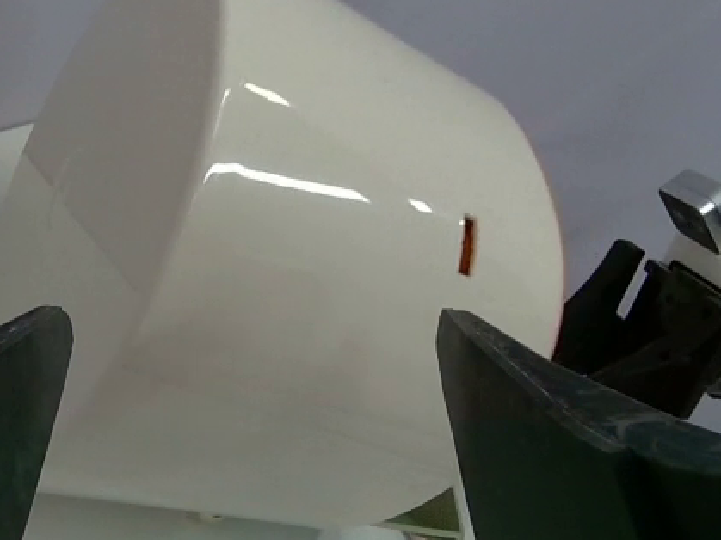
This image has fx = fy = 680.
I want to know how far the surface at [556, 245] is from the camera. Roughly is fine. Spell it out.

Twenty-eight centimetres

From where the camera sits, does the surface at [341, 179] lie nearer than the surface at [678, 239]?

Yes

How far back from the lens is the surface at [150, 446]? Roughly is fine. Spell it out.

Twenty-one centimetres

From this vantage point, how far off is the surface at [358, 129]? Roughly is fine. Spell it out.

Twenty-two centimetres

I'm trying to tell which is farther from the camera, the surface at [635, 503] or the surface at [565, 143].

The surface at [565, 143]

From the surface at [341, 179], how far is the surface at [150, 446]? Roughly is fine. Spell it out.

Eleven centimetres

